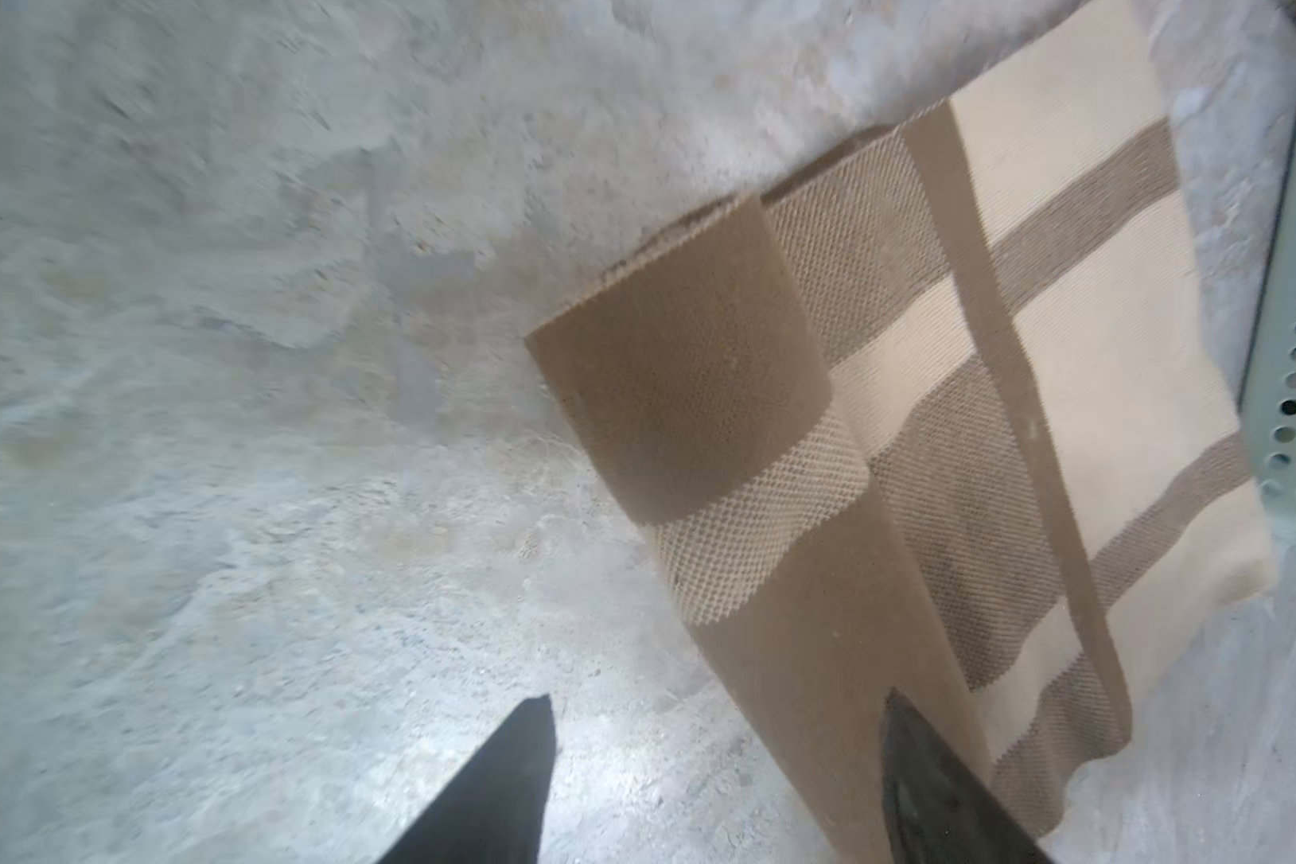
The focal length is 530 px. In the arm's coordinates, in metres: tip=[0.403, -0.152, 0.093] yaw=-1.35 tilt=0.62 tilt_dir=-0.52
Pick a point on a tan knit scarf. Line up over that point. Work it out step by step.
Tan knit scarf: pixel (892, 395)
Going straight down, the gripper lands at: (617, 572)
Offset right in the picture ≈ 0.098 m
Offset up in the picture ≈ 0.051 m
Picture right, in the arm's axes = (cos(yaw), sin(yaw)) = (cos(-1.35), sin(-1.35)) = (0.219, -0.976)
Picture up, in the arm's axes = (-sin(yaw), cos(yaw)) = (0.976, 0.219)
Move = offset right · picture right + offset up · picture up = 0.098 · (0.219, -0.976) + 0.051 · (0.976, 0.219) = (0.071, -0.084) m
Goal = tip + move = (0.403, -0.152) + (0.071, -0.084) = (0.474, -0.236) m
Distance to move = √(0.071² + (-0.084)²) = 0.110 m
Already lined up (within 0.02 m)? 0.110 ≥ 0.02, so no
